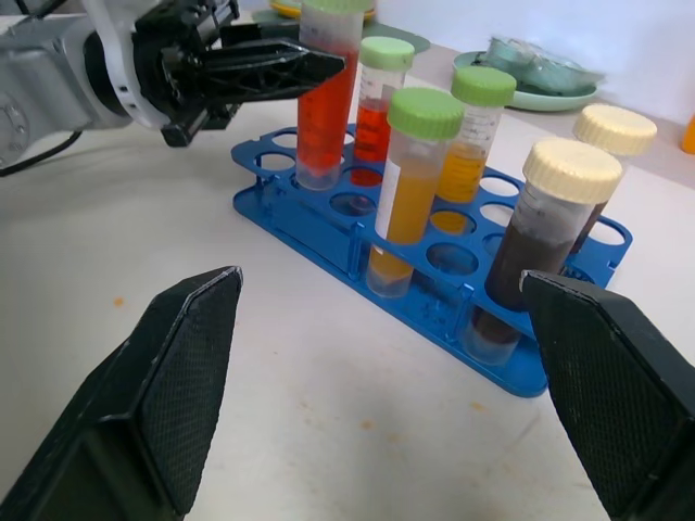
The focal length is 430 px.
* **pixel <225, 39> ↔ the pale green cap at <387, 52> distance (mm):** 94
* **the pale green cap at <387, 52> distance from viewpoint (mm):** 252
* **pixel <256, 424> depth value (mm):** 199
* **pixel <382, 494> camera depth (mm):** 180
